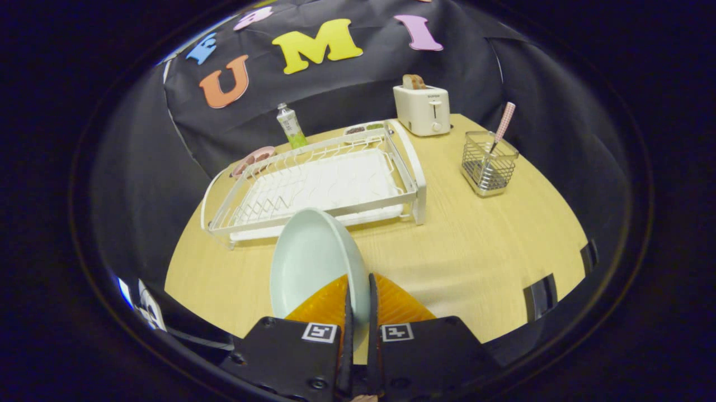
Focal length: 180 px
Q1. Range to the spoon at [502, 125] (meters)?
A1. 0.185 meters.

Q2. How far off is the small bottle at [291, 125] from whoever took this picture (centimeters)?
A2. 49.2 centimeters.

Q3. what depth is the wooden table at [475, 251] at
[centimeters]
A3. 21.8 centimeters.

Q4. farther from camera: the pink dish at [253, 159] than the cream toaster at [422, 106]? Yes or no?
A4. Yes.

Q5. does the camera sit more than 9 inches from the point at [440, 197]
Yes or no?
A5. Yes.

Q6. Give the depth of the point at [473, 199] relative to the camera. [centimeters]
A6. 29.2 centimeters.

